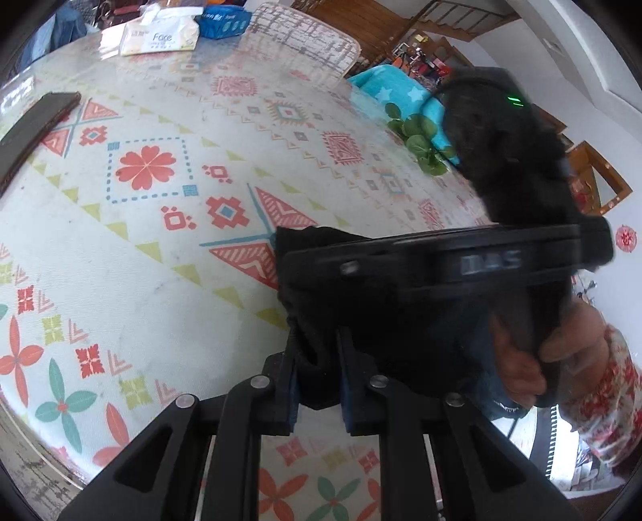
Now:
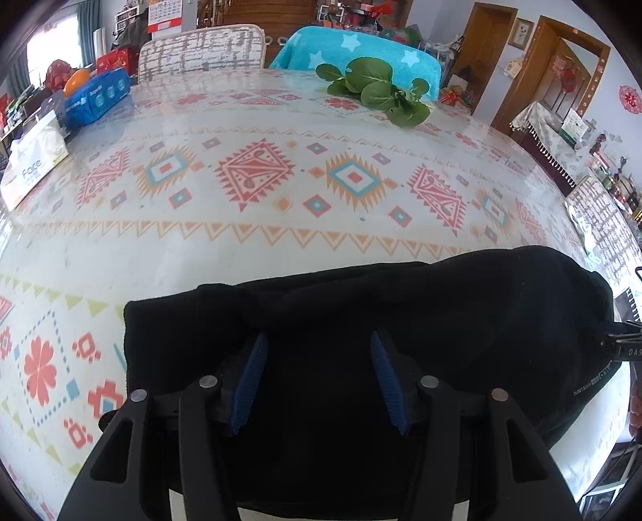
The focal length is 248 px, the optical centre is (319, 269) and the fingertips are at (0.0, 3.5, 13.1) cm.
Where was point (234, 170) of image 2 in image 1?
[332, 141]
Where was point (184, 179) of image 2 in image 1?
[302, 127]
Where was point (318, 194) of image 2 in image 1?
[373, 180]
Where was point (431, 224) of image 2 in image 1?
[423, 228]
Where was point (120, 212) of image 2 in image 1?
[256, 118]
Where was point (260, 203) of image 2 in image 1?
[345, 167]
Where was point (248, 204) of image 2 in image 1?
[339, 163]
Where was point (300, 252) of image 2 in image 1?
[361, 200]
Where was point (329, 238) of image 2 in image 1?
[375, 202]
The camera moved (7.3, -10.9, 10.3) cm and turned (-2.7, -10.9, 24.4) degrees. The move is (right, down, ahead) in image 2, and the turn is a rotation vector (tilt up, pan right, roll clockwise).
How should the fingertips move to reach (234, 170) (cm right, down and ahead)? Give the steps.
Same point in image 1: (332, 141)
Lens distortion: noticeable, but triangulation still works here
Corrected for the turn = (332, 141) rotated by (2.7, 10.9, -24.4) degrees = (321, 121)
Disparity in x = 321 - 234 = 87 px
Pixels from centre = 321 - 319 = 2 px
Depth = (focal length * move right - pixels from centre * move ahead) / disparity = (248 * 7.3 - 2 * 10.3) / 87 = (1810.4 - 20.6) / 87 = 1789.8 / 87 = 20.6 cm
Right of the camera ≈ -7.8 cm
Down from the camera ≈ -9.1 cm
Offset = (right, down, depth) - fingertips = (-7.8, -9.1, 20.6) - (0.0, 3.5, 13.1) = (-7.8, -12.6, 7.5) cm
Between the fingers? no
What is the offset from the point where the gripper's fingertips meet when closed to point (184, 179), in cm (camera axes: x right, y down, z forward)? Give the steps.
Same point in image 1: (302, 127)
Lens distortion: too large to triangulate
Depth by eye ≈ 18.9 cm
Right of the camera ≈ -12.2 cm
Down from the camera ≈ -8.2 cm
Offset = (right, down, depth) - fingertips = (-12.2, -8.2, 18.9) - (0.0, 3.5, 13.1) = (-12.2, -11.7, 5.8) cm
Between the fingers? no
